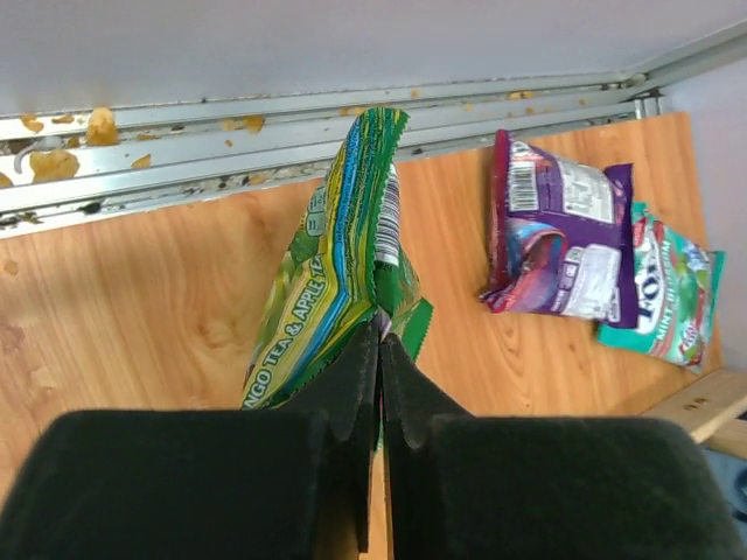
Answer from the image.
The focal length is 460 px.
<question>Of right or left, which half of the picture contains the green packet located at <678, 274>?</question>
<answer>Right</answer>
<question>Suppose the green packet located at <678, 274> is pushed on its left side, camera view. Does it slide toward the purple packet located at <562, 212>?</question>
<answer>No</answer>
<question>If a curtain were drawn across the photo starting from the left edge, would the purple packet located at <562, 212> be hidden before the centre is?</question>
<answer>No</answer>
